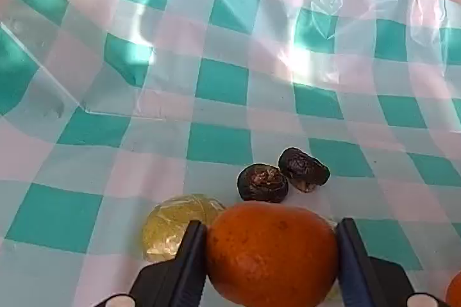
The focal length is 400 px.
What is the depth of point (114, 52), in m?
0.395
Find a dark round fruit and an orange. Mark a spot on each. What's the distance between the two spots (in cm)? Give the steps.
Dark round fruit: pixel (259, 182), depth ≈ 28.3 cm
Orange: pixel (273, 260), depth ≈ 9.9 cm
Gap across the image ≈ 1.0 cm
Depth gap = 28.3 - 9.9 = 18.4 cm
Distance = √(gap across the image² + depth gap²) = √(1.0² + 18.4²) = 18.4 cm
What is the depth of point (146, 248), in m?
0.220
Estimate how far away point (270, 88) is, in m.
0.456
